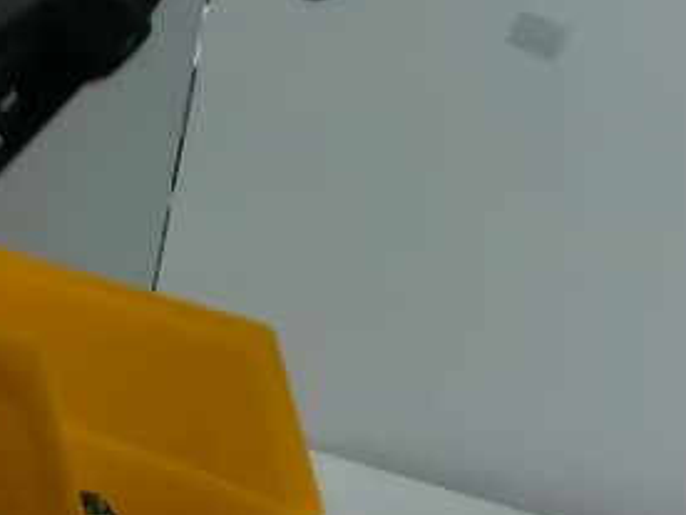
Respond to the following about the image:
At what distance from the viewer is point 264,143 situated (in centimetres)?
90.6

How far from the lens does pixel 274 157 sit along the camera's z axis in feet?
2.97

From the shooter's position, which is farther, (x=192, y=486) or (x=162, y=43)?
(x=162, y=43)

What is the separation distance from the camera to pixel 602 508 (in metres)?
0.87

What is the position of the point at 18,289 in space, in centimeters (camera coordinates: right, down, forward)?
(-13.0, 1.3, 60.2)

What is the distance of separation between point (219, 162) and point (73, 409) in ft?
1.14

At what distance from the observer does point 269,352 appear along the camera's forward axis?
55.5 cm

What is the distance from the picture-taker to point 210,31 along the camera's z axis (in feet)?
2.98

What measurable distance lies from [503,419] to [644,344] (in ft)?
0.29

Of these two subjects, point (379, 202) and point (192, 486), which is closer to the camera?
point (192, 486)

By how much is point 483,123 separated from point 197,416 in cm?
36.3

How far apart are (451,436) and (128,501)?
1.138 ft

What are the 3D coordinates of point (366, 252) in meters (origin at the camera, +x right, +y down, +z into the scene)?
(0.014, -0.003, 0.896)

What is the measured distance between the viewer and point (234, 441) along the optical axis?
21.95 inches

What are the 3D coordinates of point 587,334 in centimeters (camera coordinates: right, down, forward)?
(13.4, 4.3, 86.6)

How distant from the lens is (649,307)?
0.86 metres

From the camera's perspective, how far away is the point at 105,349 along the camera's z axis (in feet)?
1.91

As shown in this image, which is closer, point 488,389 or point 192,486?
point 192,486

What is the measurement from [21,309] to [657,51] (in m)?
0.41

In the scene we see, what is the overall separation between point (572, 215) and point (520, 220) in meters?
0.03

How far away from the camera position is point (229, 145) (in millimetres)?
911
